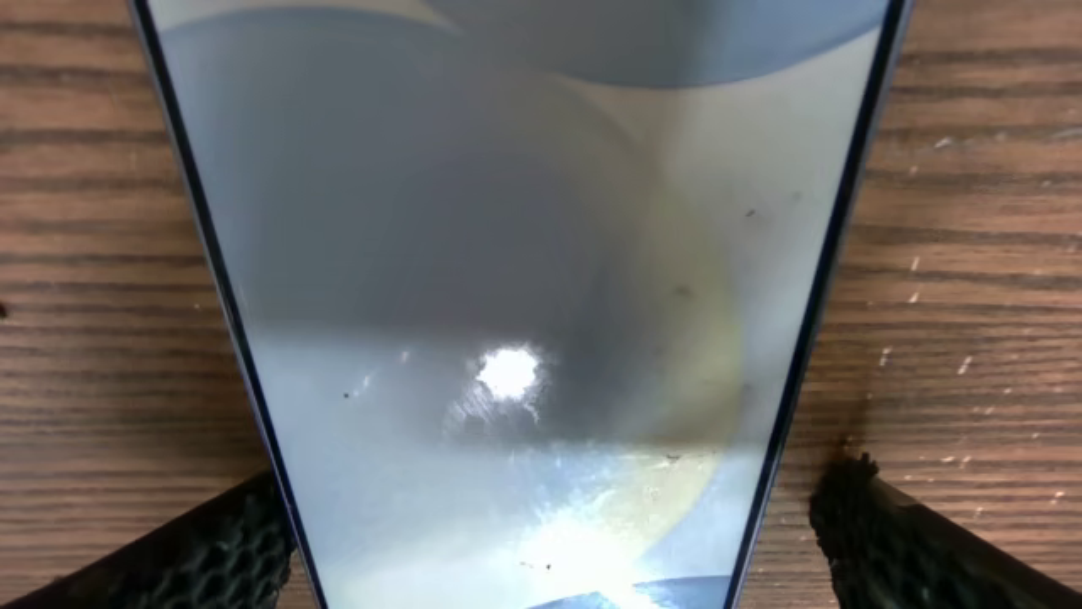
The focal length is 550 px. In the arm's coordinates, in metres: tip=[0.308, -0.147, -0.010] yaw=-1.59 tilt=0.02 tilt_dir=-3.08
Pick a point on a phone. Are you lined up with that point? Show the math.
Phone: at (524, 186)
Where the gripper would land: (537, 500)
Offset right in the image ≈ -0.002 m
Offset up in the image ≈ 0.056 m
Image right, in the arm's axes = (cos(yaw), sin(yaw)) = (cos(-1.59), sin(-1.59)) = (-0.019, -1.000)
Image up, in the arm's axes = (-sin(yaw), cos(yaw)) = (1.000, -0.019)
Move = offset right · image right + offset up · image up = -0.002 · (-0.019, -1.000) + 0.056 · (1.000, -0.019) = (0.056, 0.001) m
Target = tip + move = (0.308, -0.147) + (0.056, 0.001) = (0.364, -0.146) m
Length of the move = √(0.056² + 0.001²) = 0.056 m
Lined up (within 0.02 m)? 0.056 ≥ 0.02, so no
